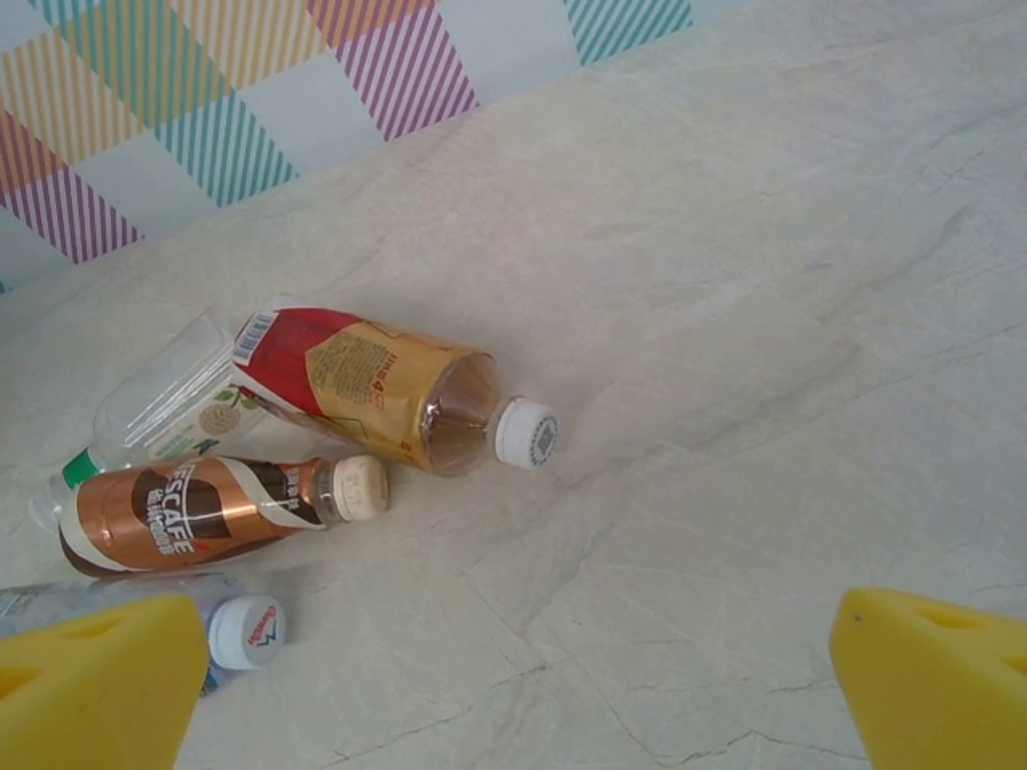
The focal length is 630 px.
[request] Width across the brown-labelled bottle near (191, 510), please. Give it in inches.
[reply] Around 2.0 in
[request] How far would I have to move to get from the brown-labelled bottle near (191, 510) to the red-and-gold-labelled bottle near (361, 385) in a straight line? Give it in inches.
[reply] Around 4.2 in
[request] How long is the brown-labelled bottle near (191, 510), measured along its longest visible side? Give it in inches.
[reply] Around 6.6 in
[request] Depth estimate for the brown-labelled bottle near (191, 510), please. Give it in inches.
[reply] Around 12.0 in
[request] distance camera the blue-and-white-capped bottle near (244, 629)
Give it in inches.
[reply] Around 10.8 in
